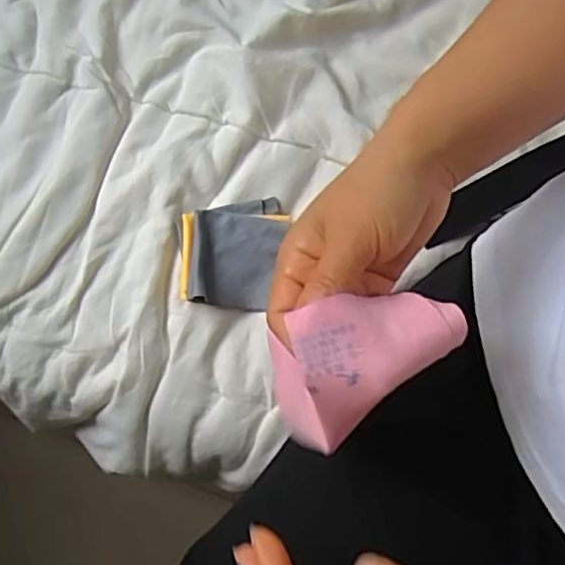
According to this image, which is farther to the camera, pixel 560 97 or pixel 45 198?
pixel 45 198

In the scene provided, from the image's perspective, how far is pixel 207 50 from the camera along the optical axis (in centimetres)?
53.3

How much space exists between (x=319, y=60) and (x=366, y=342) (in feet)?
1.155

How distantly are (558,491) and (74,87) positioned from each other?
47.8 cm

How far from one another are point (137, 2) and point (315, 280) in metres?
0.396

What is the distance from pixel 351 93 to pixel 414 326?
0.318m

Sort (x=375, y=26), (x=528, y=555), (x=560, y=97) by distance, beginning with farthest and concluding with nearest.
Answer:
(x=375, y=26) → (x=528, y=555) → (x=560, y=97)

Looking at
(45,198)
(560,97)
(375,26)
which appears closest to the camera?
(560,97)

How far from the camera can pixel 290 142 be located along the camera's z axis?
1.717 ft

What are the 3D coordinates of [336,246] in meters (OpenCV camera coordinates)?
(0.024, -0.018, 0.282)

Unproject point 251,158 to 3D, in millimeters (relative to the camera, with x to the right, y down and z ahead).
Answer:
(-29, -109, 519)

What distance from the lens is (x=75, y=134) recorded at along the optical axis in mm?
506

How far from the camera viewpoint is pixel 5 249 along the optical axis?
18.74 inches

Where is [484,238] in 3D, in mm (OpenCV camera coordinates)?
(130, -31, 409)

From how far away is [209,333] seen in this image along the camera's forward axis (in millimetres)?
486

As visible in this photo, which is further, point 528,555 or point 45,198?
point 45,198

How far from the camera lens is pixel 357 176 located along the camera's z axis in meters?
0.298

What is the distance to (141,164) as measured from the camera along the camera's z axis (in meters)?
0.511

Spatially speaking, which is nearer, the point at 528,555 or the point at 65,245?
the point at 528,555

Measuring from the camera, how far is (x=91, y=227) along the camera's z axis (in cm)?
49.5

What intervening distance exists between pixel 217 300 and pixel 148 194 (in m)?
0.111

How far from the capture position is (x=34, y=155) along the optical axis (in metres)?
0.497

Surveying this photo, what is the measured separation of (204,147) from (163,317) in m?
0.153
